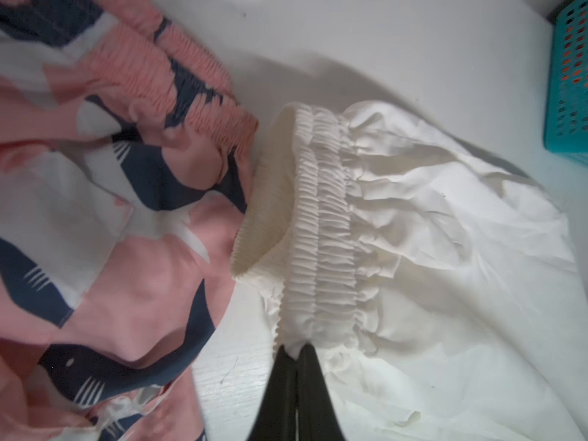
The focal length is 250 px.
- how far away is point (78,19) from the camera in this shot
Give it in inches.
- approximately 4.4 inches
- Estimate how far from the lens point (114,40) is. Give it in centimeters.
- approximately 11.8 centimeters
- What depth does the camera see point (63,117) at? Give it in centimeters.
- approximately 10.3 centimeters
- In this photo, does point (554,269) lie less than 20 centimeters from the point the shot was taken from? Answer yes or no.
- no
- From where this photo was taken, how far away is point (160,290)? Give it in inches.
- approximately 5.2 inches
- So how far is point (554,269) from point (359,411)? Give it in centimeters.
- approximately 28.6 centimeters
